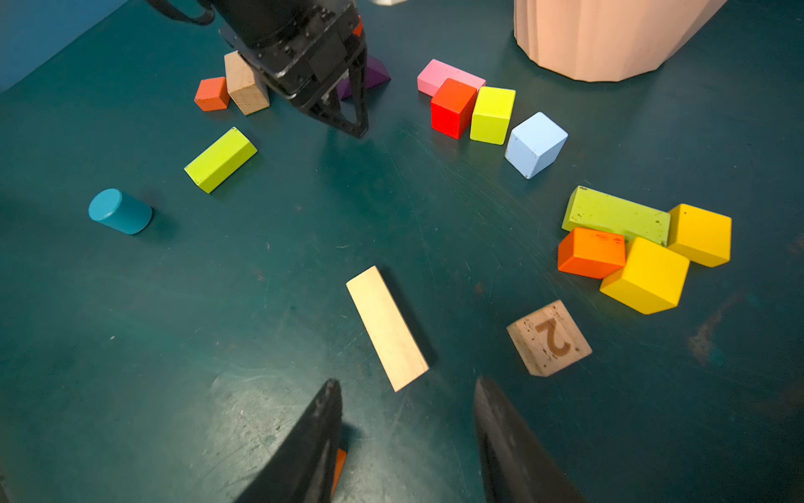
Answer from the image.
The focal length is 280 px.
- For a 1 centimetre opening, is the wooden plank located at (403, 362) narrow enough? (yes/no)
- No.
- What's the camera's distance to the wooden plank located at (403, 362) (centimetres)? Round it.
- I'd estimate 18 centimetres.
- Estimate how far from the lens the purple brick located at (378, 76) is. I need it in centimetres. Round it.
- Depth: 30 centimetres.
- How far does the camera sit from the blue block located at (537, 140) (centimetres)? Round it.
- It's about 22 centimetres away.
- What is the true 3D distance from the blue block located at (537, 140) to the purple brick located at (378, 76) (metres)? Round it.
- Estimated: 0.17 metres.
